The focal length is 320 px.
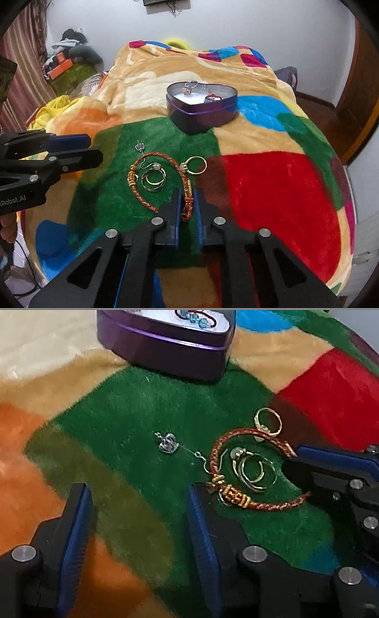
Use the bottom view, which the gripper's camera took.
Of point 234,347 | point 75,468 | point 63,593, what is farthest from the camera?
point 234,347

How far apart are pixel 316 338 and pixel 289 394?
0.093 metres

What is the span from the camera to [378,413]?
22.5cm

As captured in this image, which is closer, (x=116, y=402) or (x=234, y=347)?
(x=116, y=402)

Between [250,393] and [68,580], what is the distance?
0.166m

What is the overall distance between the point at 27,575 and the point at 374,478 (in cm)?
16.5

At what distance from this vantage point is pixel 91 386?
0.185 meters

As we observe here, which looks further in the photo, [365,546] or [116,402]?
[116,402]

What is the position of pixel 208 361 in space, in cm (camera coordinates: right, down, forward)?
(1.2, -6.1, 18.9)

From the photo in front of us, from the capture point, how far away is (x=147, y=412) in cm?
18.2

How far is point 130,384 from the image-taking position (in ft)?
0.632

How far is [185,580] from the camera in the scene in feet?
0.426

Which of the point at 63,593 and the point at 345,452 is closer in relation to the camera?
the point at 63,593

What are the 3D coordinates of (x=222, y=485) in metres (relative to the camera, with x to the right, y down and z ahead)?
(0.017, 0.011, 0.163)

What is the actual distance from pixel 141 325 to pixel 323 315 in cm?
25.0

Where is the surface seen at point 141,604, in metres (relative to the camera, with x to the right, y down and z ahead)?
(-0.016, 0.055, 0.116)

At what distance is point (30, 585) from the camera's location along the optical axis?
0.071 meters

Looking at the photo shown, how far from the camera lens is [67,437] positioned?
0.160 metres

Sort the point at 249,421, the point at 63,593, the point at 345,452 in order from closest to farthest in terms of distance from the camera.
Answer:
the point at 63,593 → the point at 345,452 → the point at 249,421

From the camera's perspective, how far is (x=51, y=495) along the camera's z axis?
127mm

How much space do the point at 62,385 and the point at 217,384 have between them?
98 mm

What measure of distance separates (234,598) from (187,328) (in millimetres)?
152

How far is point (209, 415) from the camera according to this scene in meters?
0.190
